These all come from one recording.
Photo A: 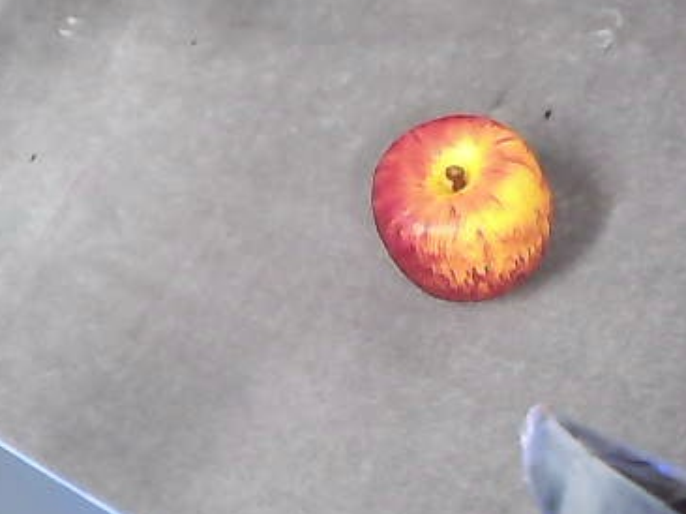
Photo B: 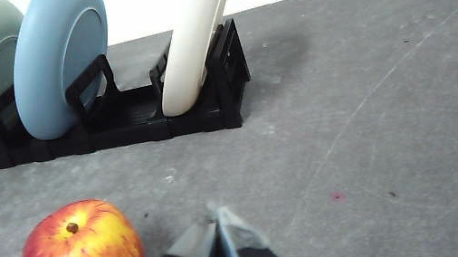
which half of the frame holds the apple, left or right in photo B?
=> left
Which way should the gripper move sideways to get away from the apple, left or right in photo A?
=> left
